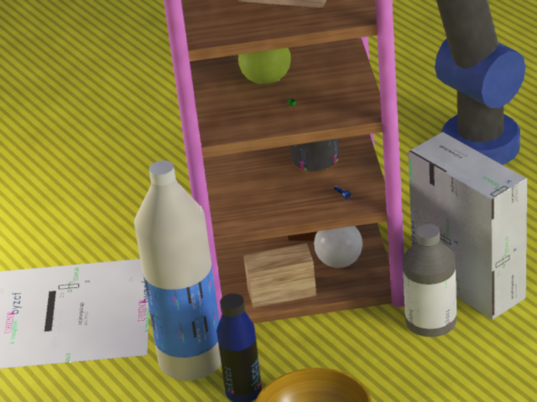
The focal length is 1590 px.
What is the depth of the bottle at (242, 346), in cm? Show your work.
Physical size ~ 4.6 cm
Edges: (219, 350), (256, 345)
Apparent size = sqrt((256 - 219)**2 + (350 - 345)**2) = 37 px
Depth = focal length * physical size / apparent size = 1590 * 4.6 / 37 = 197.7 cm
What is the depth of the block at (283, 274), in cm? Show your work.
Physical size ~ 9.1 cm
Edges: (247, 281), (313, 269)
Apparent size = sqrt((313 - 247)**2 + (281 - 269)**2) = 67 px
Depth = focal length * physical size / apparent size = 1590 * 9.1 / 67 = 216.0 cm
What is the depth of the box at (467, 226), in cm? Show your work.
Physical size ~ 21.6 cm
Edges: (467, 146), (467, 302)
Apparent size = 302 - 146 = 156 px
Depth = focal length * physical size / apparent size = 1590 * 21.6 / 156 = 220.2 cm
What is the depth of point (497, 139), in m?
2.39
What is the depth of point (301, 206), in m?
2.10
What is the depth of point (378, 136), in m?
2.49
